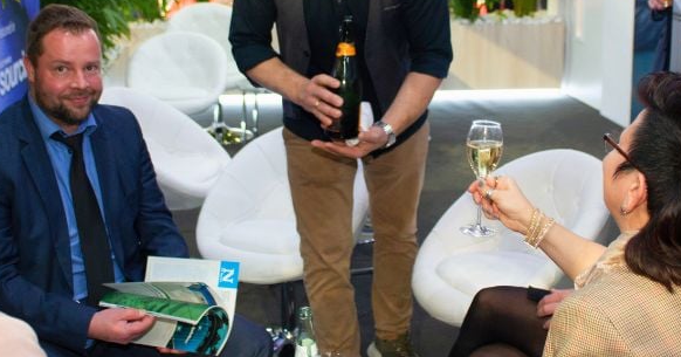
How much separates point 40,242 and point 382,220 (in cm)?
120

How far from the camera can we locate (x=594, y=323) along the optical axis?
159cm

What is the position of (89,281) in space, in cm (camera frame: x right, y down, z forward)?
(-71, 29, 281)

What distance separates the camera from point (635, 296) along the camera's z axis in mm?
1602

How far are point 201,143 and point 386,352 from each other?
5.40ft

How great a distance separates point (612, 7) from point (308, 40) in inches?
235

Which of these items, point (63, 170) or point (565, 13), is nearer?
point (63, 170)

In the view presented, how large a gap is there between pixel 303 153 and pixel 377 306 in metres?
0.67

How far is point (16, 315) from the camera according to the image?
2611mm

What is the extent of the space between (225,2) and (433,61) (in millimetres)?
6657

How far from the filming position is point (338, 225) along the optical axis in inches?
130

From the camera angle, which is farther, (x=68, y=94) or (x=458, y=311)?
(x=458, y=311)

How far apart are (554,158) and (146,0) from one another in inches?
133

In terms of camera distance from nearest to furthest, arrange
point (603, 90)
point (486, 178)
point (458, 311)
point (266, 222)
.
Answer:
point (486, 178) → point (458, 311) → point (266, 222) → point (603, 90)

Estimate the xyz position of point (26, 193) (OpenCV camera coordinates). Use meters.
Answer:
(-0.85, 0.04, 2.68)

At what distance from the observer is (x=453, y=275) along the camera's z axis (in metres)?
3.44

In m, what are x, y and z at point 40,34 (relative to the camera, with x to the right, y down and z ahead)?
(-0.84, -0.40, 2.75)

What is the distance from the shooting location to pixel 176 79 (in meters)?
6.63

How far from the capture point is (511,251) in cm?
366

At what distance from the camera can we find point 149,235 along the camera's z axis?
2.99 meters

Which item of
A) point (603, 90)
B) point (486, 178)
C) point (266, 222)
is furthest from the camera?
point (603, 90)

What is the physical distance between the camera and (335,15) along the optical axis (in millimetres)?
3062

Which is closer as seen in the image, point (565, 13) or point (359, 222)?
point (359, 222)
